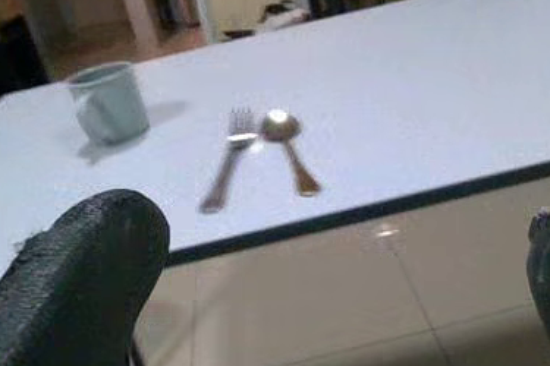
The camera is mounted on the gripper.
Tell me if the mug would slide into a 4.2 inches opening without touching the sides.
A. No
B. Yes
B
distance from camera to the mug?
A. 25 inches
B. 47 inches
A
